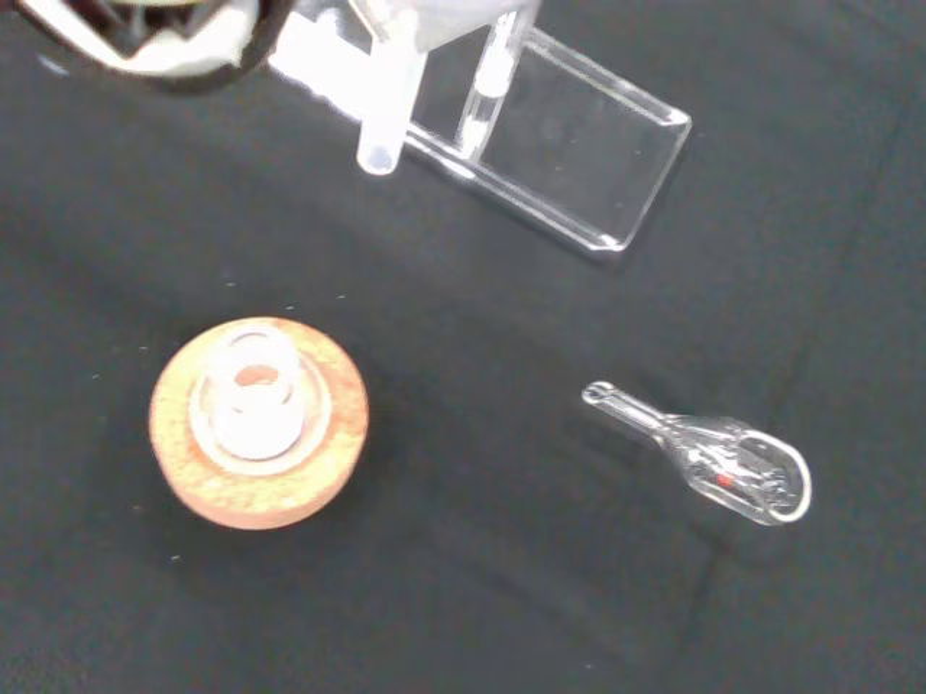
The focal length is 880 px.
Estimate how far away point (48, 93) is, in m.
0.400
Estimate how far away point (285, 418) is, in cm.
32.6
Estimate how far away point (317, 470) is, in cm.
34.0
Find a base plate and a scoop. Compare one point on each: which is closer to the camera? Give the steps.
Base plate: pixel (586, 146), depth ~ 45.6 cm
Scoop: pixel (716, 460), depth ~ 39.6 cm
Comparison: 39.6 < 45.6
Closer: scoop
